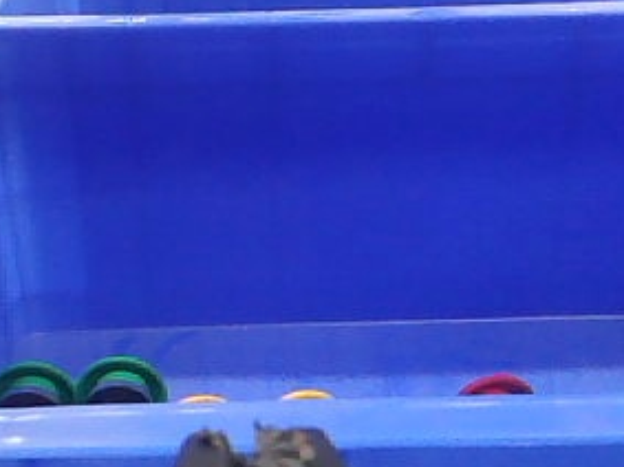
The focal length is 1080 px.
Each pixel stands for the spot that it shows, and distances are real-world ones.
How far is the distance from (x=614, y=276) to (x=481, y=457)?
0.36 metres

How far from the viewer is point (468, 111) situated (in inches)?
20.05

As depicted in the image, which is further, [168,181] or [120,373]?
[168,181]

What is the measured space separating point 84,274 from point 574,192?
24.2 centimetres

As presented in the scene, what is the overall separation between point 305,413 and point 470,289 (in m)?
0.35

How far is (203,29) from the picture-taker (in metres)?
0.48

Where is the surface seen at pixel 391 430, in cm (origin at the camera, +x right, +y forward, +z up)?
(1.5, 20.8, -3.8)

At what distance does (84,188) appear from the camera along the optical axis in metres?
0.51

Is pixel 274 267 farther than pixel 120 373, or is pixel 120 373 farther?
pixel 274 267

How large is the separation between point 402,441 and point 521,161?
0.33 metres

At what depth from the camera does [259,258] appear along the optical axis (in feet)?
1.75

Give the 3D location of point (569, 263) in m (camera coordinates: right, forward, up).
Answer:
(0.128, 0.548, -0.015)

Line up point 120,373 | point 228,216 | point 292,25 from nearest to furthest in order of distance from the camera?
point 120,373, point 292,25, point 228,216

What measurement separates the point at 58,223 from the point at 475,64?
0.21m

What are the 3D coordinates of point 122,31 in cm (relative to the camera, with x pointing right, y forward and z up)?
(-8.4, 47.9, 9.0)

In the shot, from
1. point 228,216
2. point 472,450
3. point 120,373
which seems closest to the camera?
point 472,450

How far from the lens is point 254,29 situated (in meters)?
0.48

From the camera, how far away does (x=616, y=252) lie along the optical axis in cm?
54.8

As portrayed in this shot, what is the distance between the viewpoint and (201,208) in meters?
0.52

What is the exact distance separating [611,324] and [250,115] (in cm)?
21.4

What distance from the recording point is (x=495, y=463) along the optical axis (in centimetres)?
21.5

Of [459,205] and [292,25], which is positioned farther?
[459,205]

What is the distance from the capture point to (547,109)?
512mm
